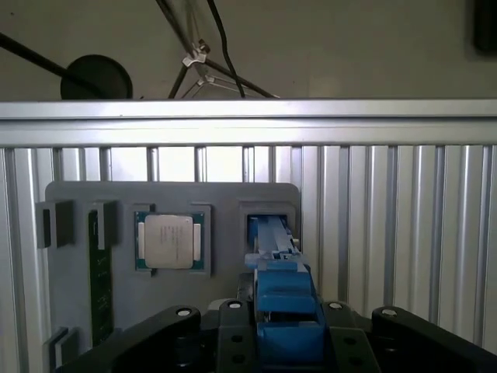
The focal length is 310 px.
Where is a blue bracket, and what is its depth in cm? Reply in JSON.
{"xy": [292, 325], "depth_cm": 10.1}
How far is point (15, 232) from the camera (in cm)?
25.5
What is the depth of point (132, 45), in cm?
102.7
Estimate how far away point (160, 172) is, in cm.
25.5
